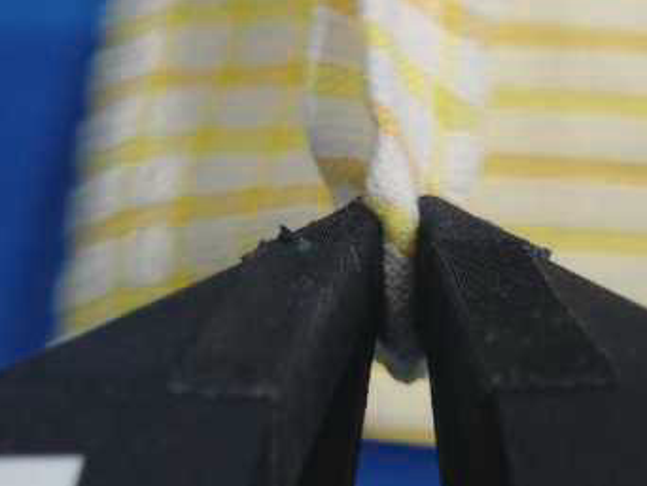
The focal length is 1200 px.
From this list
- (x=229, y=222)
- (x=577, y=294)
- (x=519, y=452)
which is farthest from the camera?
(x=229, y=222)

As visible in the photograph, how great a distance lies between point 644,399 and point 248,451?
1.13 inches

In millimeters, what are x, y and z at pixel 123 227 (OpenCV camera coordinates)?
(-37, -3, 227)

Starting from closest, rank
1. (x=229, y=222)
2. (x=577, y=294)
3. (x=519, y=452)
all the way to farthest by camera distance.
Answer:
(x=519, y=452) < (x=577, y=294) < (x=229, y=222)

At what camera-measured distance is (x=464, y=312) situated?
108 mm

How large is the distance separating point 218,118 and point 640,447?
6.36 inches

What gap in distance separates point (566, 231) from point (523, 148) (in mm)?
18

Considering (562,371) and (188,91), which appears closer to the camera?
(562,371)

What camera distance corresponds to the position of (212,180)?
8.93 inches

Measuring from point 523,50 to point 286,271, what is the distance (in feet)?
0.406

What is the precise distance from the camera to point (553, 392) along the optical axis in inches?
3.48

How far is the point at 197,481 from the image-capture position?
0.075m

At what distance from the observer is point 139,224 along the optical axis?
0.227 meters

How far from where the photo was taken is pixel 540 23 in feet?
0.743

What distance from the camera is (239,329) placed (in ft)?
0.324

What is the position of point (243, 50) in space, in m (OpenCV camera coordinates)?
(-0.016, -0.038, 0.234)

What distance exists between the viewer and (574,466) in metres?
0.078

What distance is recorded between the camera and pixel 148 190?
0.229 meters

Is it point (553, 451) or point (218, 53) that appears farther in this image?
point (218, 53)

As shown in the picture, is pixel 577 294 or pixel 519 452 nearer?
pixel 519 452

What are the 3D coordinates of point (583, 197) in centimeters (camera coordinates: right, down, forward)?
(4.7, -0.8, 21.7)
